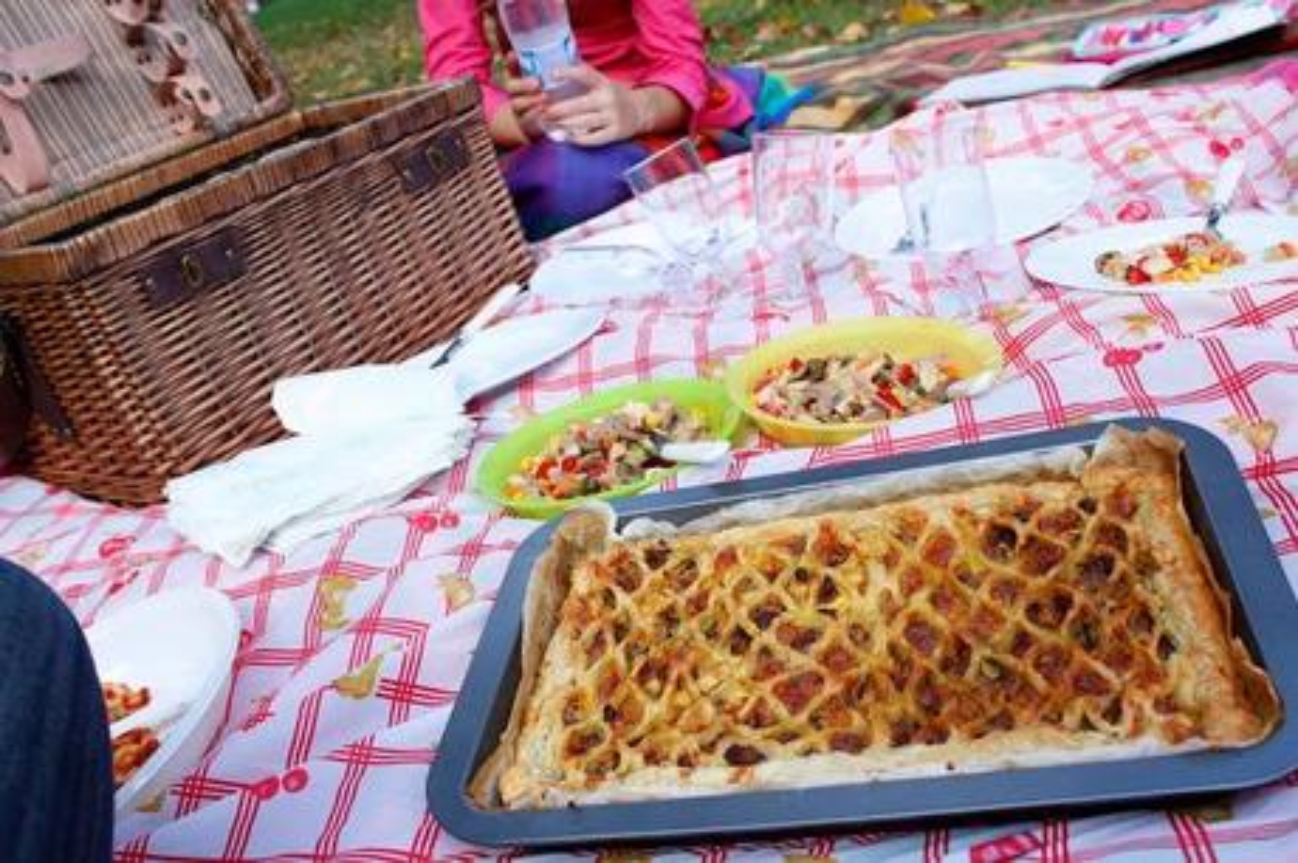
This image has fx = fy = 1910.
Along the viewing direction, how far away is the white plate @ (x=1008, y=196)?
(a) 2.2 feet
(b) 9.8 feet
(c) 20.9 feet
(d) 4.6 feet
(d)
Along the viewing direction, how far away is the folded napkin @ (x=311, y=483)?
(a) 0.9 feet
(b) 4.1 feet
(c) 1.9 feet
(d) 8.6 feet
(b)
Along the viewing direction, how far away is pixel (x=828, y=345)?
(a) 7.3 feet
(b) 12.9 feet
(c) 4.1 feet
(c)
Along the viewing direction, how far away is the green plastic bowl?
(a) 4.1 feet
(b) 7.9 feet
(a)
